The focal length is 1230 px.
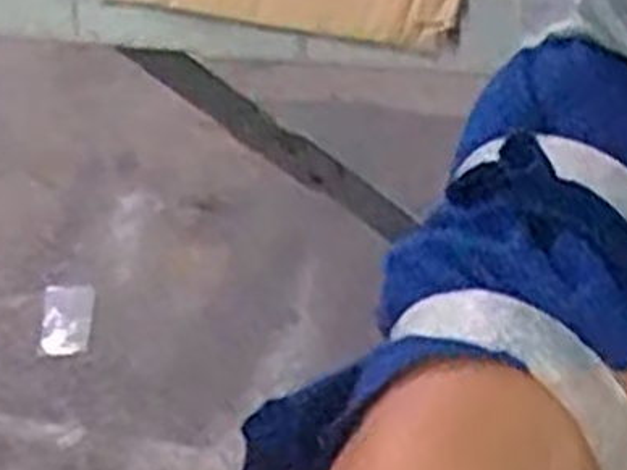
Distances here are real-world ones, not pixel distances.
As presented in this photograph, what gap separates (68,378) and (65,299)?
109mm

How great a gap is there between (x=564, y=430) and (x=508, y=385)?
17mm

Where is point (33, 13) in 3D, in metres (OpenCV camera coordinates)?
(-0.107, -0.085, 0.468)

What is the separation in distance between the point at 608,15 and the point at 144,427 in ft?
3.605

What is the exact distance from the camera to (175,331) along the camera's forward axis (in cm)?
147.8

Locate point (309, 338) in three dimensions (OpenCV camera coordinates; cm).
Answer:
(-0.5, 12.4, 149.6)

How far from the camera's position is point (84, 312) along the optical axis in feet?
4.889

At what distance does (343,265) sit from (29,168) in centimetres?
50.8

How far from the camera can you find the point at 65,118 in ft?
5.850

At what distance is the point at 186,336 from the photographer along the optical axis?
4.839 feet

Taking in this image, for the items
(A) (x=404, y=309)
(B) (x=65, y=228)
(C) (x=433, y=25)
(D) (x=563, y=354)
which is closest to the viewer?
(D) (x=563, y=354)

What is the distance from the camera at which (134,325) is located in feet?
4.860

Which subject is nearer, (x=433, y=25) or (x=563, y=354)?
(x=563, y=354)

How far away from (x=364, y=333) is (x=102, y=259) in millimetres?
340

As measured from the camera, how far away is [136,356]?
145.0cm

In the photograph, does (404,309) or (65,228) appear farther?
(65,228)

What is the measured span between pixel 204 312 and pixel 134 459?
0.238 meters

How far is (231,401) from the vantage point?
1.403 metres

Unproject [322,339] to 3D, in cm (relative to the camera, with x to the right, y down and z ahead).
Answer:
(1.1, 12.6, 149.6)

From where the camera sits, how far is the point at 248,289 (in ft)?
5.000

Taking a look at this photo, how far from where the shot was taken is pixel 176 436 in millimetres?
1348

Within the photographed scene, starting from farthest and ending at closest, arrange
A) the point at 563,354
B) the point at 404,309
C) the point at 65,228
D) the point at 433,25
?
1. the point at 65,228
2. the point at 433,25
3. the point at 404,309
4. the point at 563,354
